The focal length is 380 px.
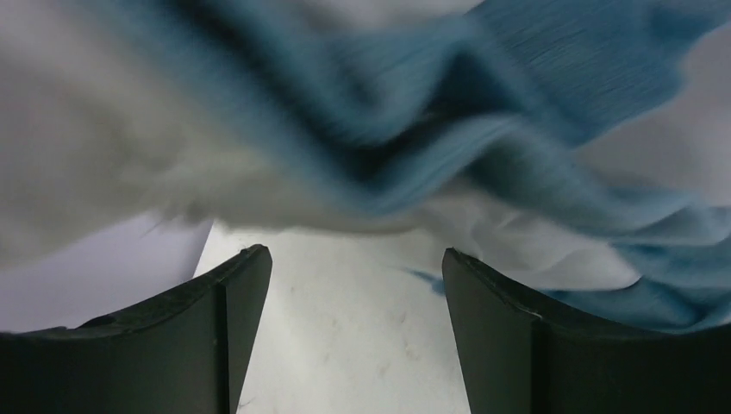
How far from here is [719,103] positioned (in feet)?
0.478

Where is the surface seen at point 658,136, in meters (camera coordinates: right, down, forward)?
(0.127, -0.030, 0.159)

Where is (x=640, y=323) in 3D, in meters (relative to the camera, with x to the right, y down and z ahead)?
(0.117, 0.050, 0.156)

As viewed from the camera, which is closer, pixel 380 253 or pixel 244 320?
pixel 244 320

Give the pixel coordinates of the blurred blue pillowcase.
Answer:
(516, 96)

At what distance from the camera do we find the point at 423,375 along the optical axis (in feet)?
0.773

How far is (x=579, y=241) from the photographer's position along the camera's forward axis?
0.535ft

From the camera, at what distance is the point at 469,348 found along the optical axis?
0.379ft

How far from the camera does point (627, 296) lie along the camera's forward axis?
0.160 meters

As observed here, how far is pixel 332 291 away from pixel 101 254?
39.2 cm

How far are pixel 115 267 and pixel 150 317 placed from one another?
0.559m

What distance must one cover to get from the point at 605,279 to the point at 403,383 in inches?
5.65

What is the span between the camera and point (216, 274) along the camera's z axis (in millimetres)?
109

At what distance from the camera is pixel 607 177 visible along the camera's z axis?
17.2cm

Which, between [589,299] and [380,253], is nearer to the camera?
[589,299]

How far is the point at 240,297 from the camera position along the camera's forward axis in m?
0.115

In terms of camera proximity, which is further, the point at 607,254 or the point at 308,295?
the point at 308,295

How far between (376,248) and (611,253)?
0.156 m
